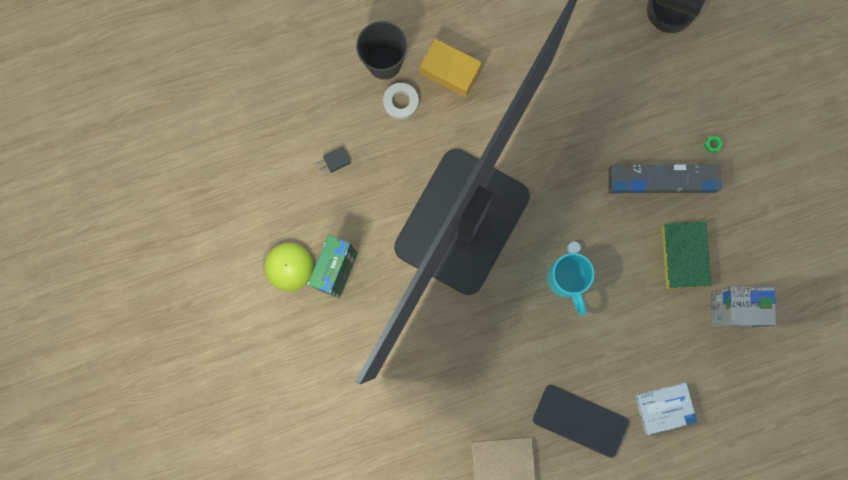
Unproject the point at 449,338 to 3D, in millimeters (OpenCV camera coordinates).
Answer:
(44, 170, 1879)

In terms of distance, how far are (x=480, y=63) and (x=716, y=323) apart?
600 mm

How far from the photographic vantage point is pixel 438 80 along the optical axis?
74.95 inches

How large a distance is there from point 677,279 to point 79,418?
1055 millimetres

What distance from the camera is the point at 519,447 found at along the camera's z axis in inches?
72.25

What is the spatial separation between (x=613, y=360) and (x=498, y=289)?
232 millimetres

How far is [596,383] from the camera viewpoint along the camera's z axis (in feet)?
6.131

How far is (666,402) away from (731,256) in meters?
0.281

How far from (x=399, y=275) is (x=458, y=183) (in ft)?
0.626

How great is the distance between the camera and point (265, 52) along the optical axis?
193.5cm

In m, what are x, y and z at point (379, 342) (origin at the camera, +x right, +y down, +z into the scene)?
(-0.059, 0.135, 1.430)

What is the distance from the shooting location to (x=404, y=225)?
6.206 ft

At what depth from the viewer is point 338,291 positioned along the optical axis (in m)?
1.821

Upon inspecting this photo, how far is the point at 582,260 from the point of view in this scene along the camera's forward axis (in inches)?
71.92

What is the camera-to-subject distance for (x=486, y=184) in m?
1.897

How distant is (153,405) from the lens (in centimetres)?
187.1

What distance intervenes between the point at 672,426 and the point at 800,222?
424 millimetres

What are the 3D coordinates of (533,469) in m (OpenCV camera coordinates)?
(0.185, 0.387, 1.831)
